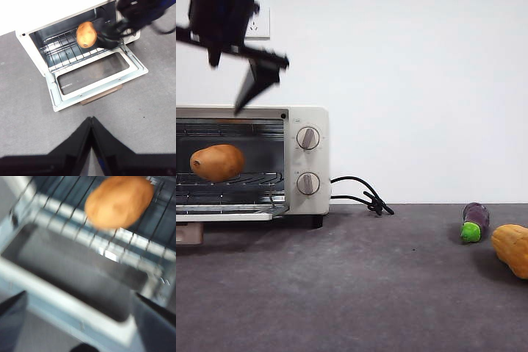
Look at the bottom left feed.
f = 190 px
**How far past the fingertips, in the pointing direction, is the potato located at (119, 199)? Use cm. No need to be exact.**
11

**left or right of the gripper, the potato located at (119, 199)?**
right

